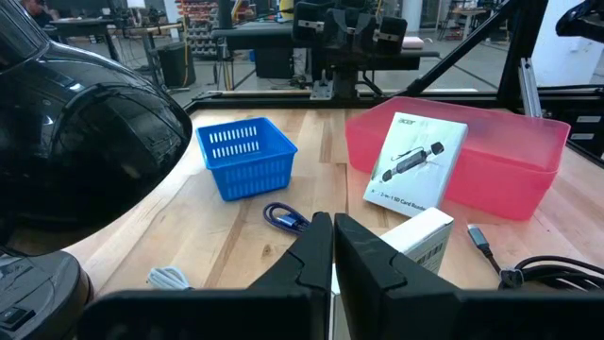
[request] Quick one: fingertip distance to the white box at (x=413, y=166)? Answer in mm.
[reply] 263 millimeters
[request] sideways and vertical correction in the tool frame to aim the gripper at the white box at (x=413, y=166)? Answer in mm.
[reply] right 112 millimeters, down 56 millimeters
